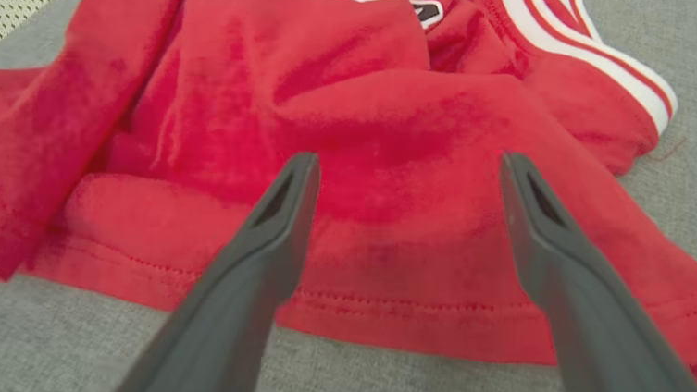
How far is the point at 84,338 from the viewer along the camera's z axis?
0.156 m

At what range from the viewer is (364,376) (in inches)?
5.54

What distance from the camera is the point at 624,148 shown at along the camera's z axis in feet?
0.535

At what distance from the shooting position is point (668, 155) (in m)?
0.174

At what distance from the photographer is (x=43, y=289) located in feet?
0.539

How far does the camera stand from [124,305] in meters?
0.161

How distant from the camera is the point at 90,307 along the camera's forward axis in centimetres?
16.1

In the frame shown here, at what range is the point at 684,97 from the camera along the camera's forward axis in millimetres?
191

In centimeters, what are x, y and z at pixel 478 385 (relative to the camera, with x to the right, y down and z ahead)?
(4.0, 5.7, 13.9)

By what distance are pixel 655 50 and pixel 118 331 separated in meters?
0.267

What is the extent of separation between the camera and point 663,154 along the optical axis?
17.5 centimetres

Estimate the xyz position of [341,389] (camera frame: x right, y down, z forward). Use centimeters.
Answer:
(-0.2, 5.6, 13.9)

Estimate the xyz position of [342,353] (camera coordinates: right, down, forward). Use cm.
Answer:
(-0.1, 4.8, 14.5)
